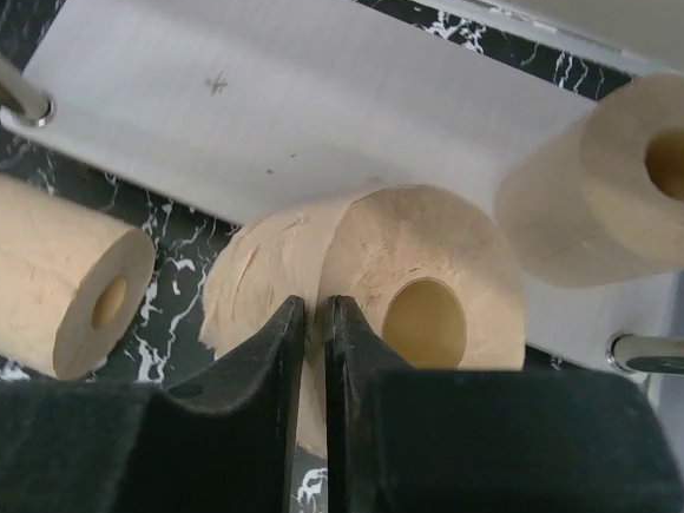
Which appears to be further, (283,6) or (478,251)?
(283,6)

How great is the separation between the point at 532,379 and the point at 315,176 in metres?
0.310

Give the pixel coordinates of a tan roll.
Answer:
(364, 260)

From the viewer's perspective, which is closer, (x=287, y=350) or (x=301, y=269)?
(x=287, y=350)

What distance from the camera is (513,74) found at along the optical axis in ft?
1.184

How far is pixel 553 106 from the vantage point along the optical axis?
1.178 ft

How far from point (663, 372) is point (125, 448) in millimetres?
345

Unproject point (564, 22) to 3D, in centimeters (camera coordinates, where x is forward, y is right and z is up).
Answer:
(44.7, 21.8, 22.9)

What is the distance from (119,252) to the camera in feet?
0.996

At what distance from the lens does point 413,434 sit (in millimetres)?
31

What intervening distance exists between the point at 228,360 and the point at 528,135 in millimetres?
331

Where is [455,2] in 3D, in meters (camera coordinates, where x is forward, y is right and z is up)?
(0.439, 0.109, 0.243)

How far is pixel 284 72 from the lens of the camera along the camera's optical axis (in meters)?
0.346

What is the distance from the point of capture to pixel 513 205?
31.4cm

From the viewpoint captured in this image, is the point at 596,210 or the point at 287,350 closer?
the point at 287,350

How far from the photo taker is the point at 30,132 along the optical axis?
0.323m

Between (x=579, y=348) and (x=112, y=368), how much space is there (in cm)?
35.3

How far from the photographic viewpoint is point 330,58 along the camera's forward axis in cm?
35.1
